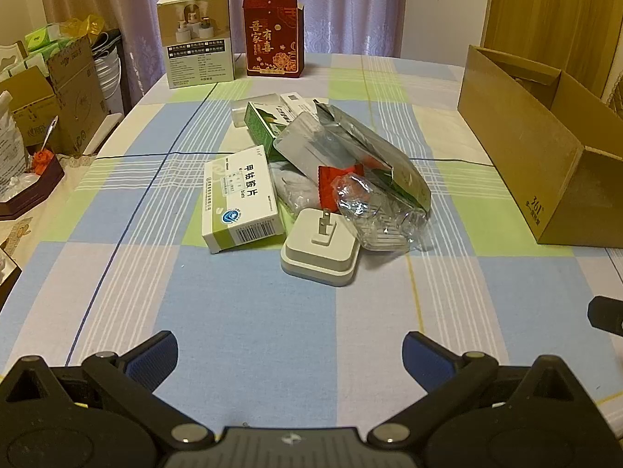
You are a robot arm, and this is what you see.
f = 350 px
Operator: Which is longer in reality, the red packet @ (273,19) or the white carton @ (240,204)?
Robot: The red packet
Operator: From the camera's point of view, does the white carton @ (240,204) need to move closer or farther to get to the red packet?
Robot: Farther
Operator: Which way in the image, up or down, should the robot move the red packet to put it at the cardboard box @ (580,175)?
Robot: Down
Operator: Image-space vertical direction of the white carton @ (240,204) relative to the red packet: up or down?
Robot: Down
